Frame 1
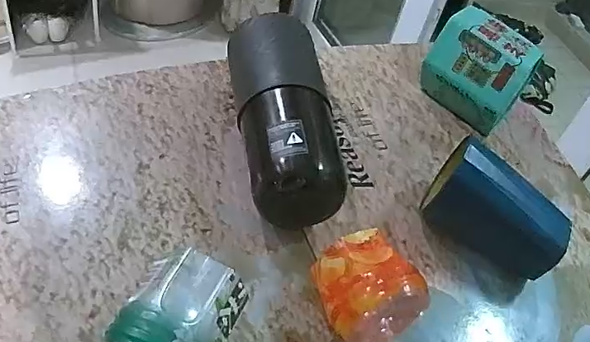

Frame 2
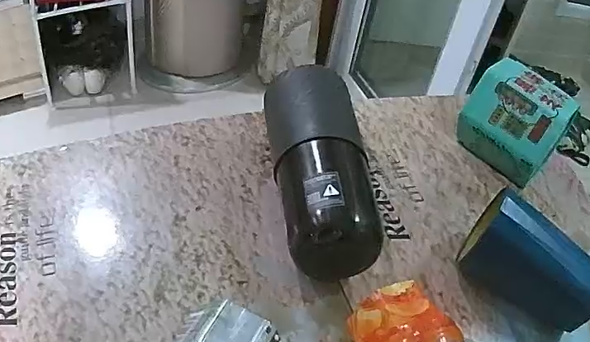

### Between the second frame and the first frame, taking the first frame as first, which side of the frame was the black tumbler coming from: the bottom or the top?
the top

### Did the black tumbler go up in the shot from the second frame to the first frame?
yes

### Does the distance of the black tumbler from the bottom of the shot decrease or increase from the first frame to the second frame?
decrease

